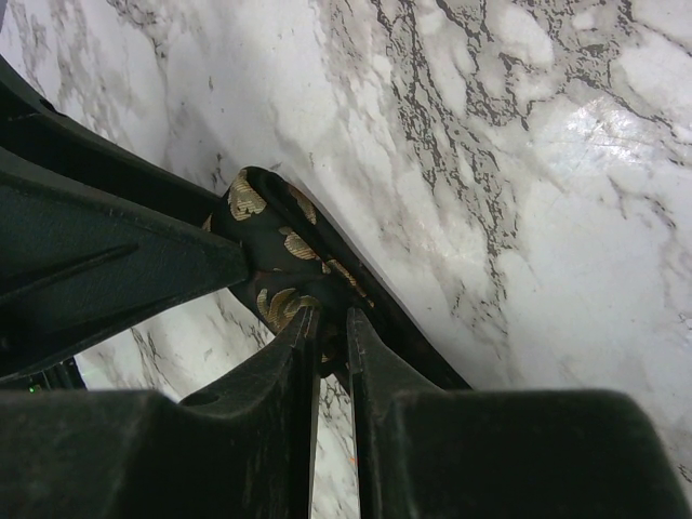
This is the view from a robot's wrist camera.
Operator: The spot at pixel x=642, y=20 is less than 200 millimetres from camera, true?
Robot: Yes.
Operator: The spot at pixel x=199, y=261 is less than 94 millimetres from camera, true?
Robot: No.
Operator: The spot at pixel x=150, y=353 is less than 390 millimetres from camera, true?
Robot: Yes.
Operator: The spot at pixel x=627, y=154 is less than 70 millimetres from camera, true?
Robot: No.
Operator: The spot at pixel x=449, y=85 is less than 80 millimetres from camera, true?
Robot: No.
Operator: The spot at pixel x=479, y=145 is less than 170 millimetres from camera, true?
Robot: Yes.
